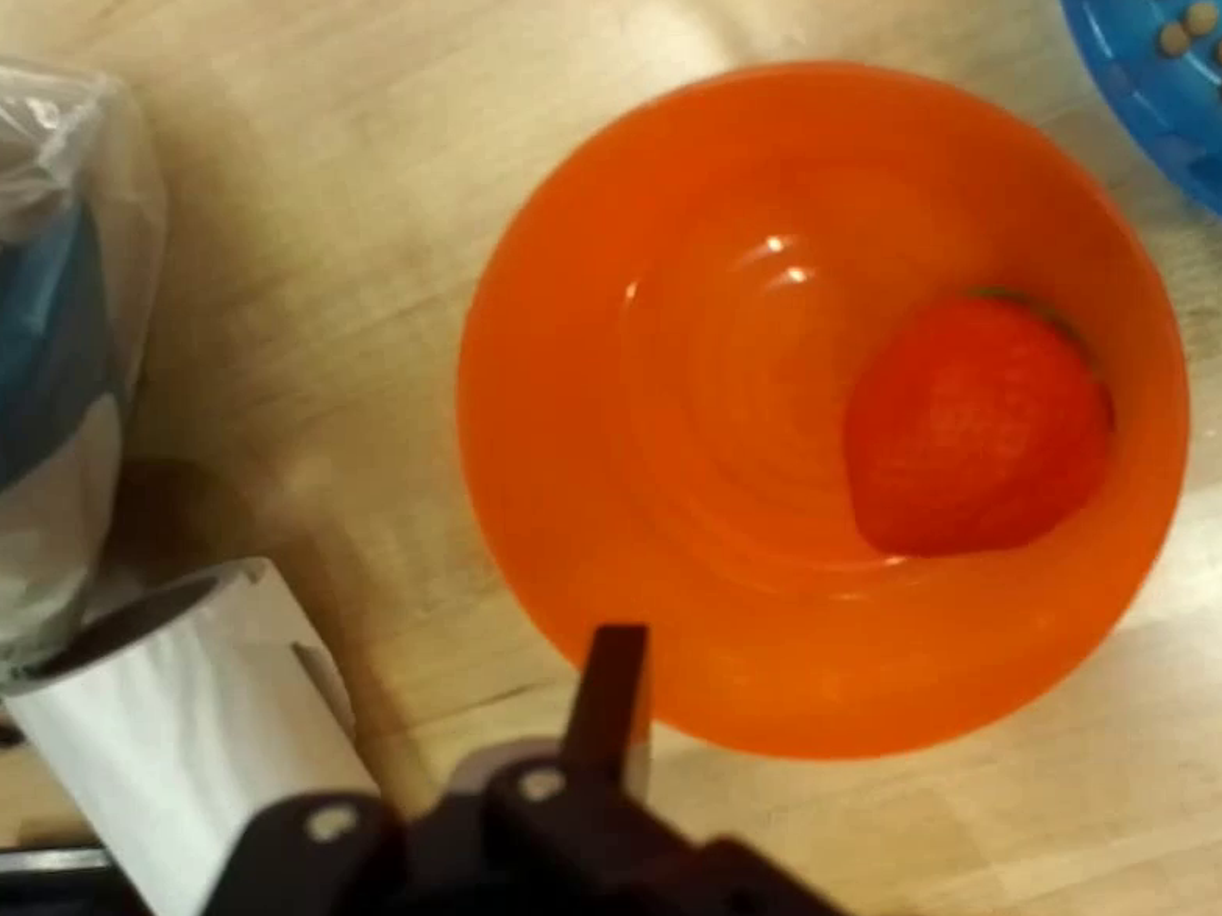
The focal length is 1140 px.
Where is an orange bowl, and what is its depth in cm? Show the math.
Pixel: (813, 192)
Endpoints: (822, 64), (822, 757)
Size in pixels = 757 − 64 = 693 px
Actual size ≈ 11.9 cm
Depth = focal length × actual size / size in pixels = 1140 × 11.9 / 693 = 19.6 cm
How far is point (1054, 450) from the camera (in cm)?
19.4
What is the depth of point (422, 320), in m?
0.242
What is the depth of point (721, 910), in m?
0.088
